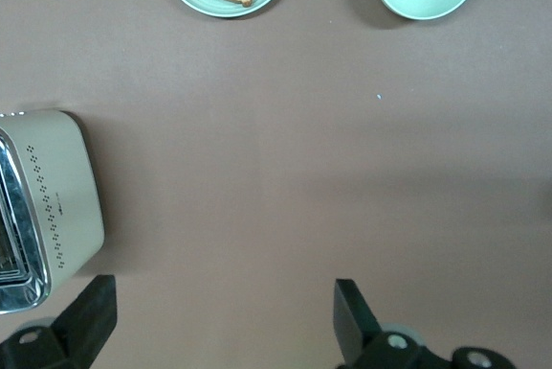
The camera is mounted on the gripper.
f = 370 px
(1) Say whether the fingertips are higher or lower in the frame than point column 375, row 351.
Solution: In the frame, the fingertips appear higher than point column 375, row 351.
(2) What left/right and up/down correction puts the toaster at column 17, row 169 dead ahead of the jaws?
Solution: Approximately 26.7 centimetres to the left and 2.5 centimetres up.
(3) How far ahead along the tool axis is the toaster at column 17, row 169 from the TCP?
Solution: The toaster at column 17, row 169 is 28.0 centimetres ahead.
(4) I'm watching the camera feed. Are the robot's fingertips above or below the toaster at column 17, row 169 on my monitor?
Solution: In the camera image, the robot's fingertips are below the toaster at column 17, row 169.
